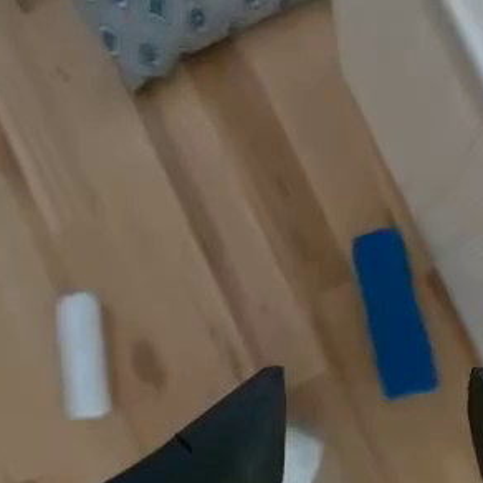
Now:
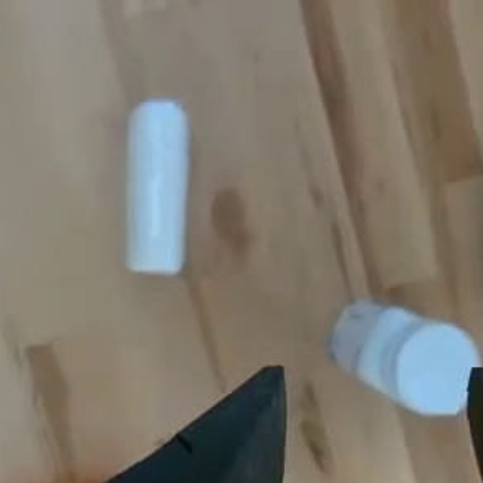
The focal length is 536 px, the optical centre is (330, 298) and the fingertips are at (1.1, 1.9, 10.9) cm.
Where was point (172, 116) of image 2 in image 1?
[86, 301]
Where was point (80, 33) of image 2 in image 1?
[22, 258]
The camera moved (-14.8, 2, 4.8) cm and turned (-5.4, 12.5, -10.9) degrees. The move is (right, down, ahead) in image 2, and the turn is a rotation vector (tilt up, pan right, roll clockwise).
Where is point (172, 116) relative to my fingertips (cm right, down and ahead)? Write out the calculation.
Same point in image 1: (86, 301)
Lens distortion: small
With the camera's turn undone = (86, 301) rotated by (5.4, -12.5, 10.9) degrees = (-66, 182)
Shift in x = -66 - 172 = -238 px
Pixels from centre = -66 - 330 = -396 px
Depth = (focal length × move right - pixels from centre × move ahead) / shift = (536 × (-14.8) - (-396) × 4.8) / (-238) = (-7932.8 - (-1900.8)) / (-238) = -6032 / (-238) = 25.3 cm
Right of the camera = (x - centre x) × depth / focal length = (172 - 330) × 25.3 / 536 = -7.5 cm
Down from the camera = (y - centre y) × depth / focal length = (116 - 298) × 25.3 / 536 = -8.6 cm
Offset = (right, down, depth) - fingertips = (-7.5, -8.6, 25.3) - (1.1, 1.9, 10.9) = (-8.6, -10.5, 14.4) cm
Between the fingers? no
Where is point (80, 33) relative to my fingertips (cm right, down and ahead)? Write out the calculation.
Same point in image 1: (22, 258)
Lens distortion: small
With the camera's turn undone = (22, 258) rotated by (5.4, -12.5, 10.9) degrees = (-145, 114)
Shift in x = -145 - 80 = -225 px
Pixels from centre = -145 - 330 = -475 px
Depth = (focal length × move right - pixels from centre × move ahead) / shift = (536 × (-14.8) - (-475) × 4.8) / (-225) = (-7932.8 - (-2280)) / (-225) = -5652.8 / (-225) = 25.1 cm
Right of the camera ≈ -11.9 cm
Down from the camera ≈ -12.5 cm
Offset = (right, down, depth) - fingertips = (-11.9, -12.5, 25.1) - (1.1, 1.9, 10.9) = (-13.0, -14.4, 14.2) cm
Between the fingers? no
